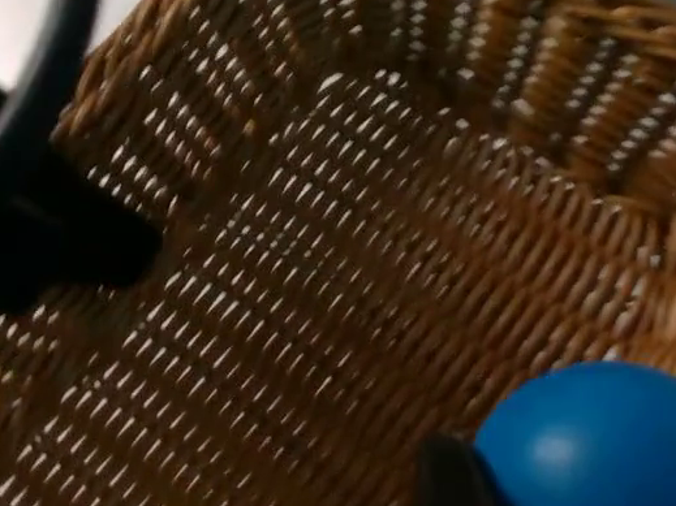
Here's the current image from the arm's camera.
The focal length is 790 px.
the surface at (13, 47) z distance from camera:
43.2 cm
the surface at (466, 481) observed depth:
10.0 cm
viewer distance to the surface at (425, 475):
10.2 cm
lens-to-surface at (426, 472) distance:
10.3 cm
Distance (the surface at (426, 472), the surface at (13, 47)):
40.4 cm
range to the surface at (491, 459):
11.3 cm
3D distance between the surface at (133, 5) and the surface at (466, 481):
40.2 cm
